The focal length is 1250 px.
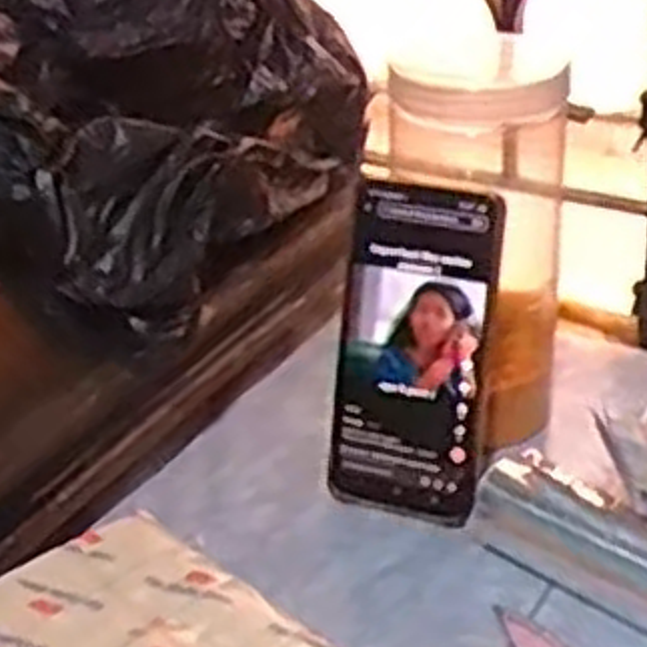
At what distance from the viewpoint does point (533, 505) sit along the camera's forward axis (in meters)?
0.582

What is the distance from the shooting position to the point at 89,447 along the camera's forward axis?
625 mm

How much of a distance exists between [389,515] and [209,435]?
0.132 meters

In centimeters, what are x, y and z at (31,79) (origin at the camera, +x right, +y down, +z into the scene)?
(-15.3, -12.8, 65.6)

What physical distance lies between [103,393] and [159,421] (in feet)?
0.244

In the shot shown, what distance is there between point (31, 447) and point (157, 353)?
0.091 m

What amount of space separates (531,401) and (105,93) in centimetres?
29.1

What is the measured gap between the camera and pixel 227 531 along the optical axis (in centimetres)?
64.9

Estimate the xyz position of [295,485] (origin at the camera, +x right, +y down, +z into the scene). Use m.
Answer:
(-0.014, 0.085, 0.666)

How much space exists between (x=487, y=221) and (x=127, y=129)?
0.638ft

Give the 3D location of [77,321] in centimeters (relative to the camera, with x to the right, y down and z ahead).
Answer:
(-11.9, -0.1, 61.5)

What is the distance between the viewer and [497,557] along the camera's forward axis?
0.612 m

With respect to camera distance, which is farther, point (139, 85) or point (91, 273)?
point (139, 85)

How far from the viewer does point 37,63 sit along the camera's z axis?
65.4cm

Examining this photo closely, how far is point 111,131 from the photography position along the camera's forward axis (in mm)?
641

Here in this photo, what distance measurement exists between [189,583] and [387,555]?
151 mm

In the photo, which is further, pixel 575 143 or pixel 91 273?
pixel 575 143

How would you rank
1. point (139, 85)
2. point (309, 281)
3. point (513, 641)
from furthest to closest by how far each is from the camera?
point (309, 281) → point (139, 85) → point (513, 641)

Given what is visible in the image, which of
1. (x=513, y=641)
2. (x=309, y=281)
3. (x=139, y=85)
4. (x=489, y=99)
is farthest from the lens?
(x=309, y=281)

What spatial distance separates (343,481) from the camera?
64.8 cm

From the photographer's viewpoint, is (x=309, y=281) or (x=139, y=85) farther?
(x=309, y=281)

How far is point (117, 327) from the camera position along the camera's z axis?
61.8 centimetres

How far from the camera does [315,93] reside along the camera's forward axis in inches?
29.83
